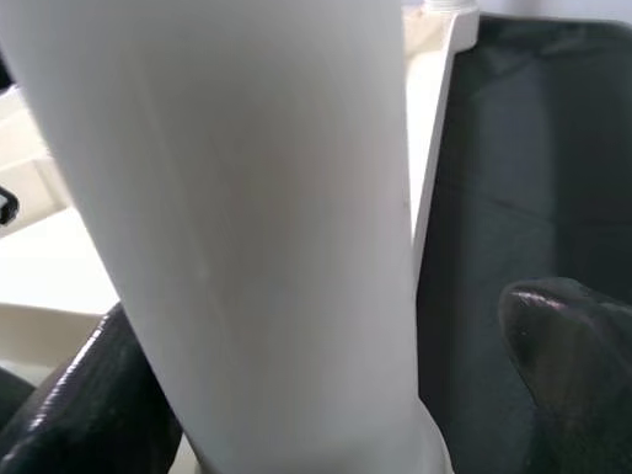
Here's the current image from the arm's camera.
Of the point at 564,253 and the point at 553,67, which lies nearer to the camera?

the point at 564,253

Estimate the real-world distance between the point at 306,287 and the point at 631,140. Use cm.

30.7 cm

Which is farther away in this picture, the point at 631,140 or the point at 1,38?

the point at 631,140

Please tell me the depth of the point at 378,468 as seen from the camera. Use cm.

6.5 cm

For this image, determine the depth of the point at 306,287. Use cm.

5.2 cm

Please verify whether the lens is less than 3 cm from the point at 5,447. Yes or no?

no

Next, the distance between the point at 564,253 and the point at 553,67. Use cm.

24.4 cm

